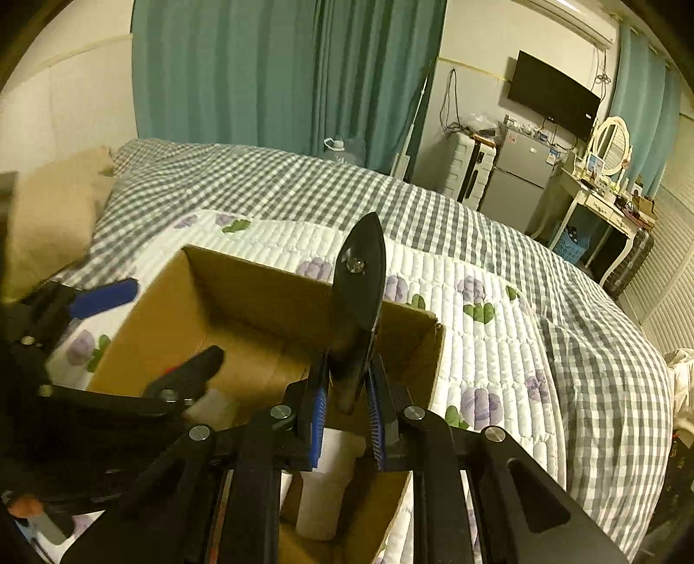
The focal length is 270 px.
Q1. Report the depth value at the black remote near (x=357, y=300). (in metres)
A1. 0.072

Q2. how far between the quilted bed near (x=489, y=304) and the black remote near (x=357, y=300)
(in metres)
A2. 0.305

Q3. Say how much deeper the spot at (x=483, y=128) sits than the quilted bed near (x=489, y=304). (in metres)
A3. 0.998

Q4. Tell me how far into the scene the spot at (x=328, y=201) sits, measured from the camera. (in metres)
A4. 0.422

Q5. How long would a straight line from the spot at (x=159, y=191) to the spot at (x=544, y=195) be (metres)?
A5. 2.276

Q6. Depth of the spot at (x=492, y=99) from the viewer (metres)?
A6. 1.358

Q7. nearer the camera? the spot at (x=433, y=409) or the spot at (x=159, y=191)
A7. spot at (x=433, y=409)

